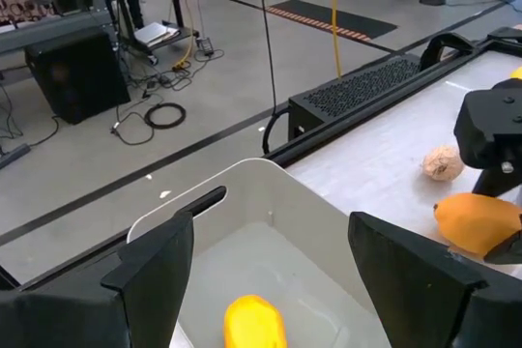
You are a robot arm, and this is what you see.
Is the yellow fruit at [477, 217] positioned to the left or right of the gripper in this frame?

right

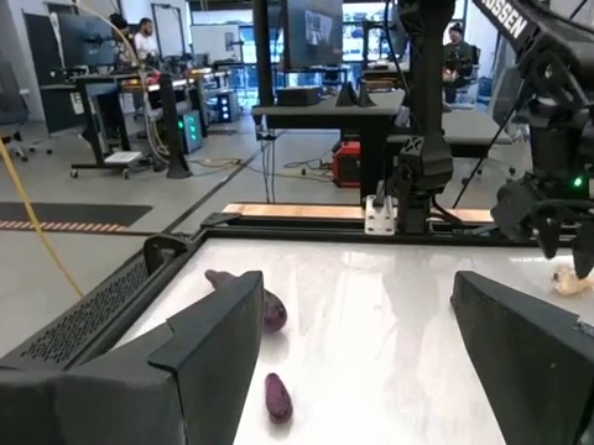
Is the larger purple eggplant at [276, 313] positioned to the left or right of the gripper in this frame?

left

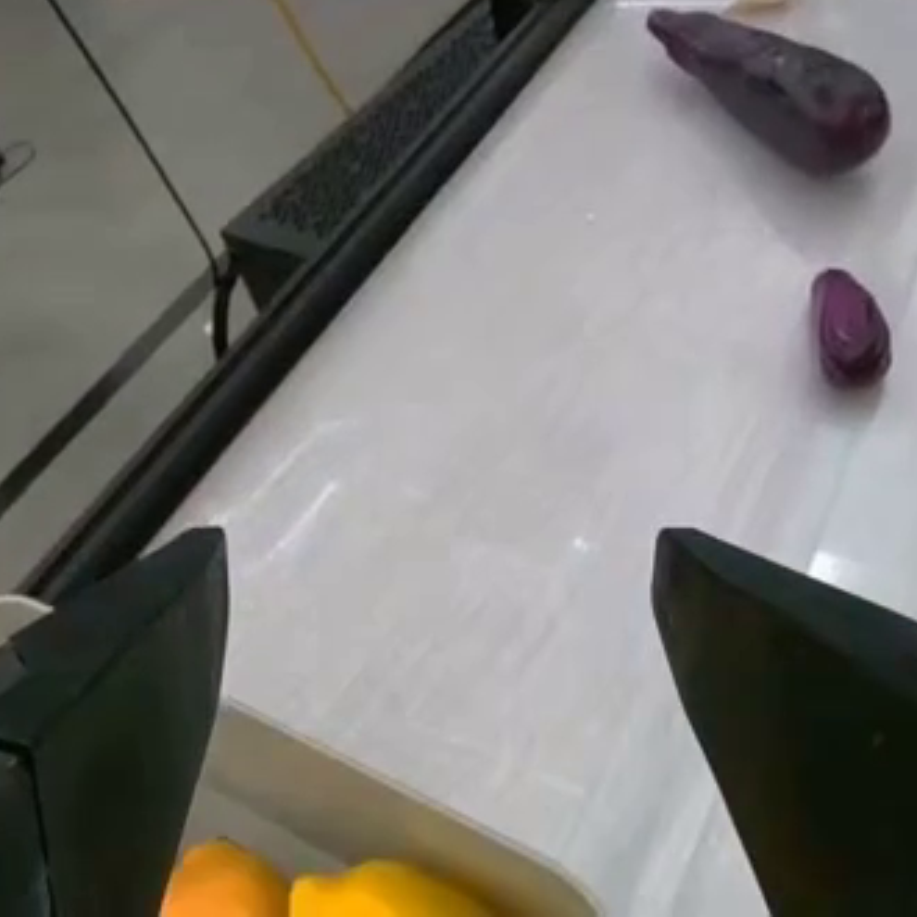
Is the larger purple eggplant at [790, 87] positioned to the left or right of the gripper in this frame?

right

